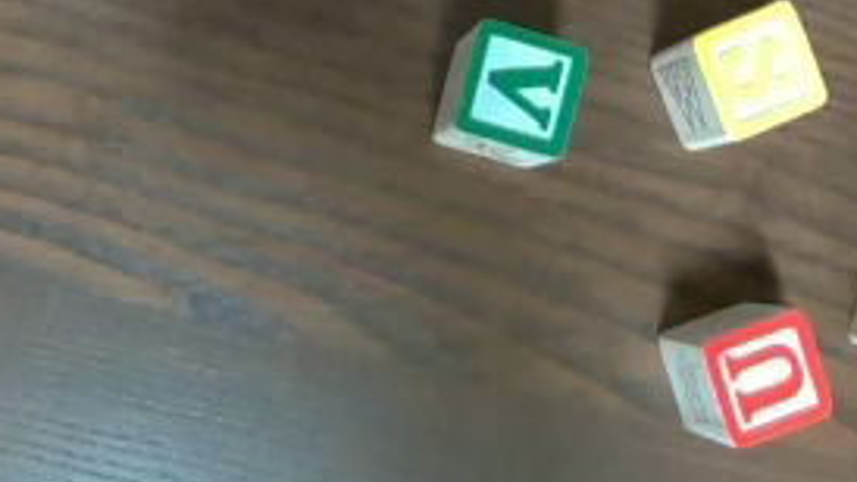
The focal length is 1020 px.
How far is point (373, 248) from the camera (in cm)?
29.1
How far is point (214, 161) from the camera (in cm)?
28.8
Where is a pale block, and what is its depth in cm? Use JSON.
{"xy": [514, 89], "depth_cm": 26.3}
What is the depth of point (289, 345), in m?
0.29
